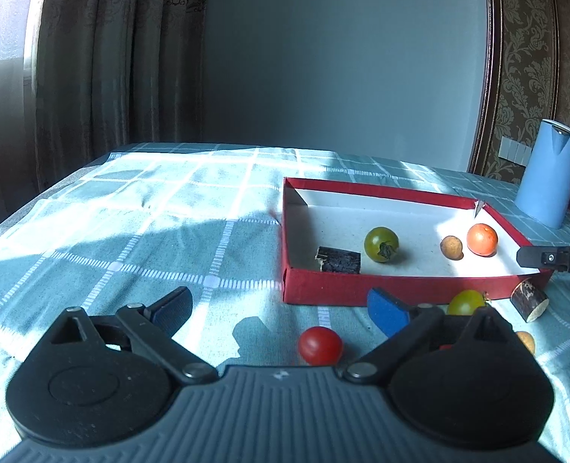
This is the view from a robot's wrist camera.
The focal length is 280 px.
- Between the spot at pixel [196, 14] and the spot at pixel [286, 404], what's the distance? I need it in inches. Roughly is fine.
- 56 inches
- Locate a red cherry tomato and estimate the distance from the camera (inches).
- [321, 345], 6 inches
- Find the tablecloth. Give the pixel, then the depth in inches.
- [137, 223], 11 inches
